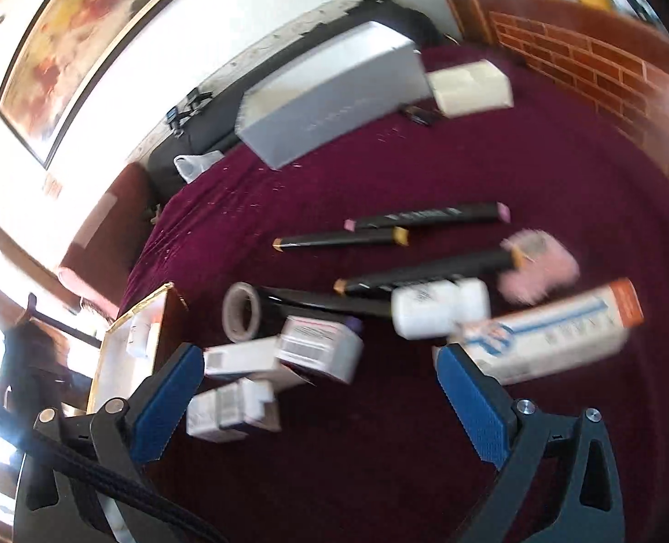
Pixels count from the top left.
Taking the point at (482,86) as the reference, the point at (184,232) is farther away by 24.7 cm.
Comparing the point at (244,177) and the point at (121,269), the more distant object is the point at (121,269).
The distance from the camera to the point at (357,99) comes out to 34.6 cm.
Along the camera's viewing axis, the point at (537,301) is 14.5 cm out.
